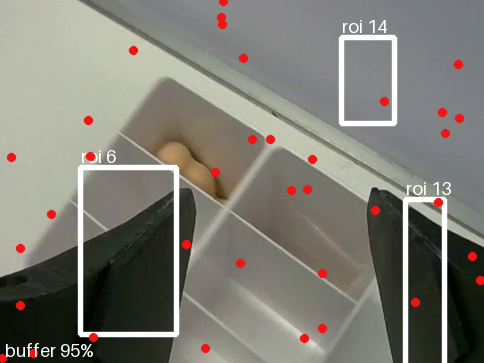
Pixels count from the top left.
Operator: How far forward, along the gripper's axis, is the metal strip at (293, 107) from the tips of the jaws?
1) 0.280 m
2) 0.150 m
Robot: 1)
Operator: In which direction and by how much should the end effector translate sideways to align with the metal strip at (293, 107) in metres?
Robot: right by 0.015 m
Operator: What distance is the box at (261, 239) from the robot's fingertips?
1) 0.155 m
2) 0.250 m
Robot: 1)
